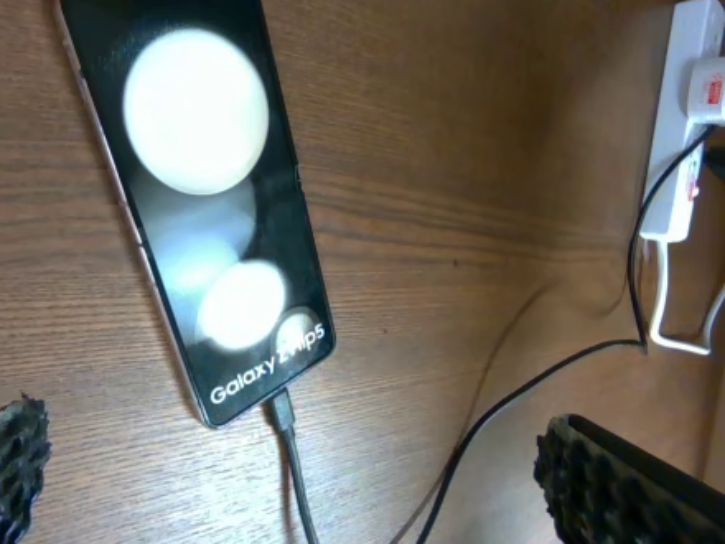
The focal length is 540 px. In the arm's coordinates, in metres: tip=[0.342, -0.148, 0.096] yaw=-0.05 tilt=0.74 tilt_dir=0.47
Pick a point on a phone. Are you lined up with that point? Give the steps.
Phone: pixel (162, 23)
Where the gripper would land, going straight down: (97, 318)
Gap right in the picture ≈ 0.020 m
Gap up in the picture ≈ 0.097 m
Picture right, in the arm's axes = (cos(yaw), sin(yaw)) = (cos(-0.05), sin(-0.05)) = (0.999, -0.050)
Picture up, in the arm's axes = (-sin(yaw), cos(yaw)) = (0.050, 0.999)
Move = gap right × picture right + gap up × picture up = 0.020 × (0.999, -0.050) + 0.097 × (0.050, 0.999) = (0.025, 0.096) m
Goal = tip + move = (0.342, -0.148) + (0.025, 0.096) = (0.367, -0.052) m
Distance to move = √(0.025² + 0.096²) = 0.099 m
Lined up (within 0.02 m)? 0.099 ≥ 0.02, so no
